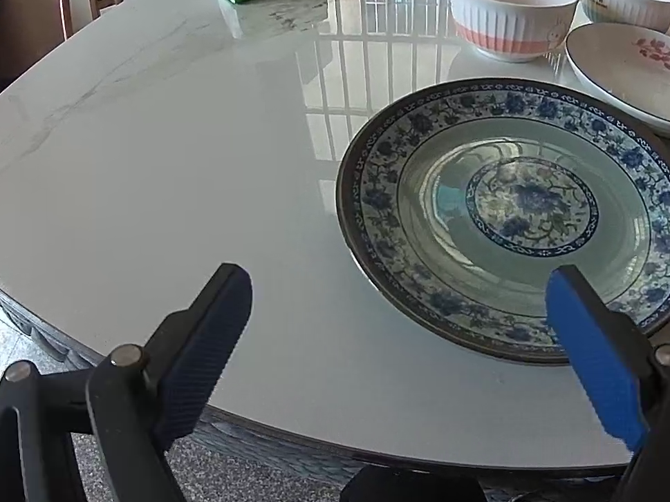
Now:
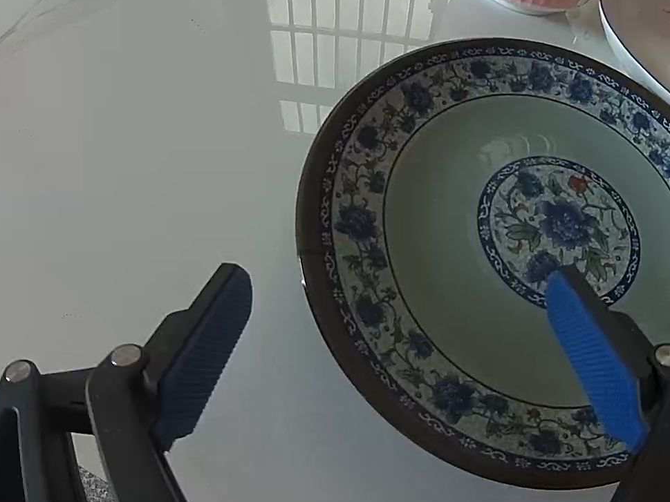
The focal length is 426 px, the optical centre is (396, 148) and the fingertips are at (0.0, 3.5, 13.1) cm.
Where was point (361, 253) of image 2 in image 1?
[381, 217]
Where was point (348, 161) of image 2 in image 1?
[371, 162]
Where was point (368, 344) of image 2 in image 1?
[385, 266]
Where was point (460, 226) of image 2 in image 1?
[453, 203]
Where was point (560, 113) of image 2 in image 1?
[531, 127]
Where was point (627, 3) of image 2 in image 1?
[591, 41]
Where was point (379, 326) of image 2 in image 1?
[393, 258]
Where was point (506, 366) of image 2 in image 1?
[487, 290]
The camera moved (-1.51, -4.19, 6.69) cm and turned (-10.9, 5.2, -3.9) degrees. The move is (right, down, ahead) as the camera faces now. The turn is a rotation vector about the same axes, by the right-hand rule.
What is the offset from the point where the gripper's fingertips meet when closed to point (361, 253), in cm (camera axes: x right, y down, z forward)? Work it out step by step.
In image 1: (381, 217)
Lens distortion: small
Without the rotation = (381, 217) rotated by (10.9, -5.2, 3.9) degrees = (340, 133)
Parallax in y = 133 - 253 = -120 px
Pixels from centre = 133 - 148 = -15 px
Depth = (focal length × move down - pixels from centre × move ahead) / parallax = (426 × (-4.19) - (-15) × 6.69) / (-120) = (-1784.94 - (-100.35)) / (-120) = -1684.59 / (-120) = 14.0 cm
Right of the camera ≈ -1.2 cm
Down from the camera ≈ 3.6 cm
Offset = (right, down, depth) - fingertips = (-1.2, 3.6, 14.0) - (0.0, 3.5, 13.1) = (-1.2, 0.1, 0.9) cm
Between the fingers? maybe
